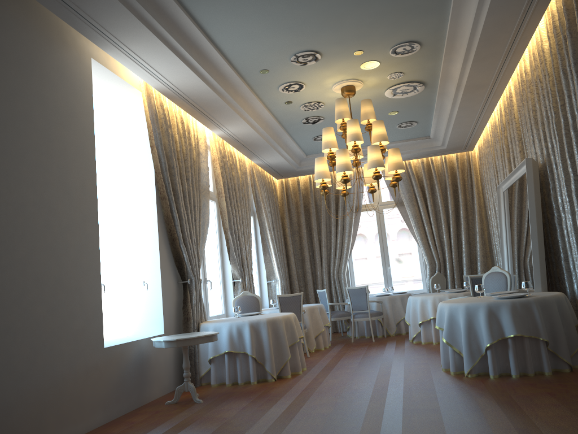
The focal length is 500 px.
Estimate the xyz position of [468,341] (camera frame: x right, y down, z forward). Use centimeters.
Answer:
(207, 143, 576)

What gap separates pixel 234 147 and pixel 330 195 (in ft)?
12.3

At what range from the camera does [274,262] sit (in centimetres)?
1162

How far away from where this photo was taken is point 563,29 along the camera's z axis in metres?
5.65

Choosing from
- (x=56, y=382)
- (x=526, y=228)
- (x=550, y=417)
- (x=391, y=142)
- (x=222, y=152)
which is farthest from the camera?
(x=391, y=142)

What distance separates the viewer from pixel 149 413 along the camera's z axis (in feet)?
17.9

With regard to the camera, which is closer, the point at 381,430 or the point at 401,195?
the point at 381,430

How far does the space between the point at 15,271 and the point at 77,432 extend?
5.53 ft

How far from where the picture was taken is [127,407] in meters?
5.63

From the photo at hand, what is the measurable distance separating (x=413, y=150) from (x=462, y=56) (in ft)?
15.8

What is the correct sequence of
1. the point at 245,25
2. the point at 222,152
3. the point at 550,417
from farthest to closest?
the point at 222,152 > the point at 245,25 > the point at 550,417

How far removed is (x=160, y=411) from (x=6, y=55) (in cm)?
390

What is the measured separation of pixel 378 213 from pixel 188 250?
6.88 meters

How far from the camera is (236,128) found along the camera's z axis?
8808 mm

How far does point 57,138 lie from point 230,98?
310 cm

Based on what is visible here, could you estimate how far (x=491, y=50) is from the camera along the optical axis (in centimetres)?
666

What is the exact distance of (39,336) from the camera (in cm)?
444

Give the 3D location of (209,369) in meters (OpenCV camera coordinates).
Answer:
(-1.10, 2.10, 6.91)

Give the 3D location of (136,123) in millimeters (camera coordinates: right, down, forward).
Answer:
(-2175, -1331, 7132)

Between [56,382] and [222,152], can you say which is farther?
[222,152]

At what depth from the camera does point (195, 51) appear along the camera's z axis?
625cm

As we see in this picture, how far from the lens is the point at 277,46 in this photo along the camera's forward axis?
21.4 ft

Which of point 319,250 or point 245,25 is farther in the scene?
point 319,250
